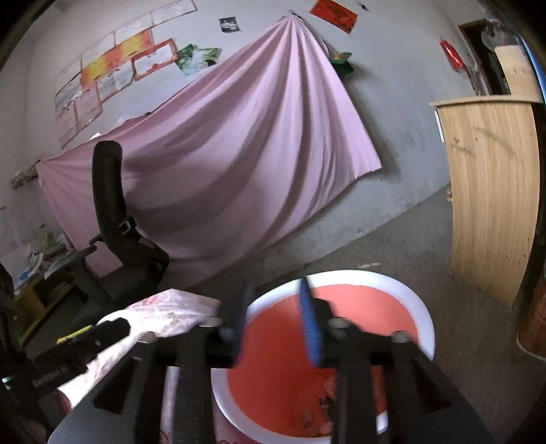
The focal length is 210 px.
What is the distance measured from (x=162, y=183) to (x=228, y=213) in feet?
1.235

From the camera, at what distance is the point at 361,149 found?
1.063 meters

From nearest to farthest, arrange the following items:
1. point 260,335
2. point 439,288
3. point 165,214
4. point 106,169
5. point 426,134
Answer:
point 260,335 → point 106,169 → point 439,288 → point 165,214 → point 426,134

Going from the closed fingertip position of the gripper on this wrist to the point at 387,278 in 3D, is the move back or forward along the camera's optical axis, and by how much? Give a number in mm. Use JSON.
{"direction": "forward", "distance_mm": 137}

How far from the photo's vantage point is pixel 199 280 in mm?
1084

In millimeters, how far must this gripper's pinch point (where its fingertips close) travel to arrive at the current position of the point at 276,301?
224

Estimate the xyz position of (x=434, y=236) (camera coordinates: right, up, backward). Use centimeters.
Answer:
(97.8, -5.4, -97.1)

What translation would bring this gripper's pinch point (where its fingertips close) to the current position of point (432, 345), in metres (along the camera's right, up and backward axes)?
(0.163, -0.082, -0.009)

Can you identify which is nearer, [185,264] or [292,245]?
[185,264]

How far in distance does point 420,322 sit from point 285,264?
1063 millimetres

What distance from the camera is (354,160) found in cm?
111.7

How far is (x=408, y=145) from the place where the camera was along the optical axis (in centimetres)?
120.1

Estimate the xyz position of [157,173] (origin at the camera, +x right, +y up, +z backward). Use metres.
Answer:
(-0.570, 0.275, -0.926)

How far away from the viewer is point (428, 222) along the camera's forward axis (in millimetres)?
1111

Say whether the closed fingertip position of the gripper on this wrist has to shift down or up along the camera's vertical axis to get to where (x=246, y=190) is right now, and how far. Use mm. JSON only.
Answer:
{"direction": "up", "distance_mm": 226}

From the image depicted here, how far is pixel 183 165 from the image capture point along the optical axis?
0.947 m

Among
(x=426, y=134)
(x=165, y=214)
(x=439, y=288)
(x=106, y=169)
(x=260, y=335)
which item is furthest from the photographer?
(x=426, y=134)

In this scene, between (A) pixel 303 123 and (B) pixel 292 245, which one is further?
(B) pixel 292 245

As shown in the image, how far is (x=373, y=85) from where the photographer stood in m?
1.046

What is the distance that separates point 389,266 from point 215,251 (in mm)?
921

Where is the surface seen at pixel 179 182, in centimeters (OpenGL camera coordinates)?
(-44.7, 22.4, -95.0)

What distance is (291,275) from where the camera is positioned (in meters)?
1.236

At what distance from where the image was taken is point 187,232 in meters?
1.028

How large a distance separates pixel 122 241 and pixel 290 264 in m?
0.922

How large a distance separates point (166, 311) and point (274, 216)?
0.813m

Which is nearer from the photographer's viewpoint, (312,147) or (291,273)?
(312,147)

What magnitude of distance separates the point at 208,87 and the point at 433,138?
1.714m
